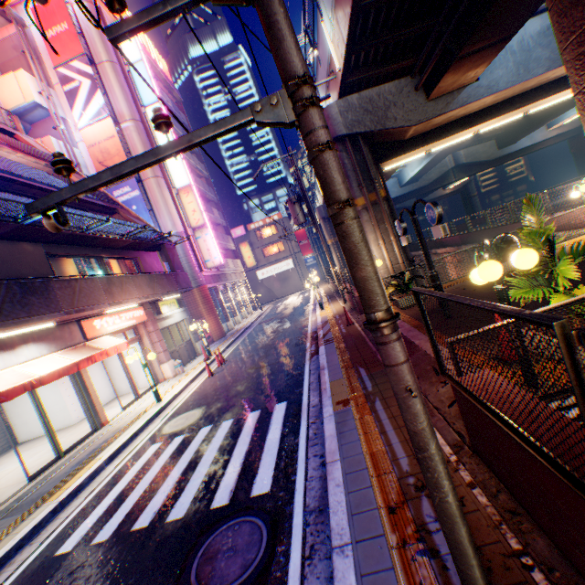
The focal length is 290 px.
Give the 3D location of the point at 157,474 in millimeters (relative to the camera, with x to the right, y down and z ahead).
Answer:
(-3012, 4074, 6535)

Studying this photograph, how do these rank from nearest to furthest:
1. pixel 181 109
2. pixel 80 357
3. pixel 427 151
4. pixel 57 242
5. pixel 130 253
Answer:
pixel 80 357 < pixel 57 242 < pixel 427 151 < pixel 130 253 < pixel 181 109

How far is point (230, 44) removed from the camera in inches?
2813

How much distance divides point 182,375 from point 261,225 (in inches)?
1394

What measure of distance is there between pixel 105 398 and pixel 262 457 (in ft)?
42.9

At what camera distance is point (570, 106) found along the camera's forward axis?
79.6 ft

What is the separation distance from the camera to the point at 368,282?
216cm

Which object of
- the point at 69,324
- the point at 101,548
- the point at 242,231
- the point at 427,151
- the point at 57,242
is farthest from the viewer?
the point at 242,231

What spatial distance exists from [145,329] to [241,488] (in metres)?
12.1

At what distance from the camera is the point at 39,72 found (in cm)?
2072

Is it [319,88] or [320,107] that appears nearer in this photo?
[320,107]

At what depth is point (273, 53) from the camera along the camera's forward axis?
2113mm

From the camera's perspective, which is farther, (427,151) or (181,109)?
(181,109)

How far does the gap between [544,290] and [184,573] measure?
20.8ft

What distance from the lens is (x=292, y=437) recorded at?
6023 mm

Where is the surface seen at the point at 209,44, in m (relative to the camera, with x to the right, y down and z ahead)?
(-20.31, -60.93, 71.81)

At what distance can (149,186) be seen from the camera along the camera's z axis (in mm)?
22453

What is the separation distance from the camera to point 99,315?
12.1 metres

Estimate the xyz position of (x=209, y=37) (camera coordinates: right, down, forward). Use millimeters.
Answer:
(-20256, -62560, 71625)

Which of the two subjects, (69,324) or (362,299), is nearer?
(362,299)

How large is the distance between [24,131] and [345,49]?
24.7 m

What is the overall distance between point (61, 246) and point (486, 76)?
18.8 m

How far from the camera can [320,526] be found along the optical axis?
375 centimetres
